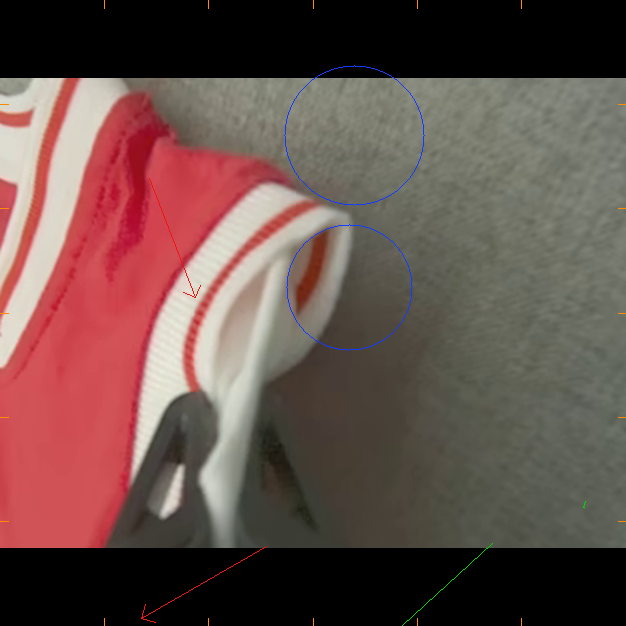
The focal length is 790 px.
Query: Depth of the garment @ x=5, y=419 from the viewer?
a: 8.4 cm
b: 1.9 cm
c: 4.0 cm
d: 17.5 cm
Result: d
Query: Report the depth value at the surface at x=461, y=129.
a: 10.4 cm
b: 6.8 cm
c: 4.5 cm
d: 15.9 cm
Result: a
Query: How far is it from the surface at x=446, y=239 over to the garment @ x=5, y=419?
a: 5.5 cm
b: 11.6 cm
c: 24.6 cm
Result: b
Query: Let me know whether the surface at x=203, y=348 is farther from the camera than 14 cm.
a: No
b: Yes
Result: a
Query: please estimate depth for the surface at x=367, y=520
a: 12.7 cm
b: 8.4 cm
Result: a
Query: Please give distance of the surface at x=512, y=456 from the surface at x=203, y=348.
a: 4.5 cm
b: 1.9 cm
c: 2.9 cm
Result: a
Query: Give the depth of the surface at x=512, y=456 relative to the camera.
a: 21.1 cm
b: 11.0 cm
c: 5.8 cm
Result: b
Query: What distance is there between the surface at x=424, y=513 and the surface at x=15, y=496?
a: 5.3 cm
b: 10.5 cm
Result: b
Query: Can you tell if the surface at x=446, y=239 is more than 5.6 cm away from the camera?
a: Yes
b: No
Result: a
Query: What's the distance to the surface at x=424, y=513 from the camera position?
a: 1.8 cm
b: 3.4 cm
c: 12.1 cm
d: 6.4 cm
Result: c
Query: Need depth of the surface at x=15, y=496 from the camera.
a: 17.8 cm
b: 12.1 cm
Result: a
